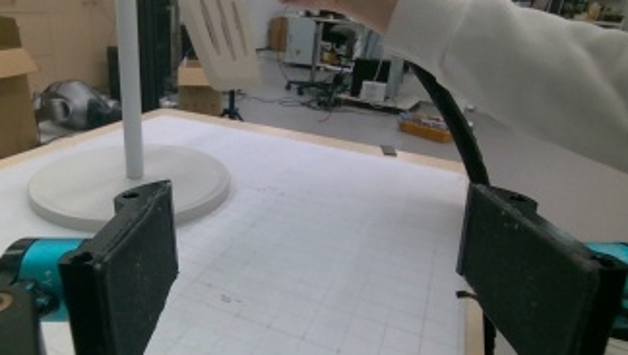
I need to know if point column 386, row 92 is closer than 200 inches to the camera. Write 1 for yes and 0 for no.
1
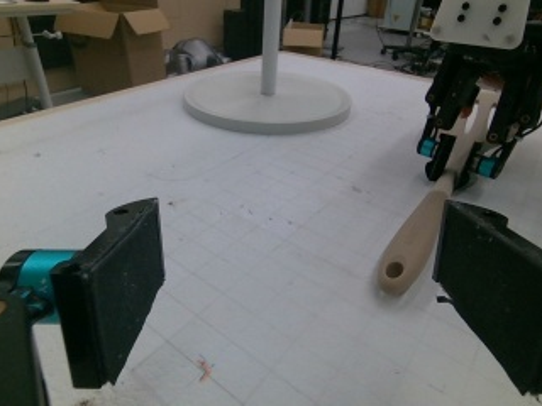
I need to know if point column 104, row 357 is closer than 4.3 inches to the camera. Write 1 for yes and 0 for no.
1
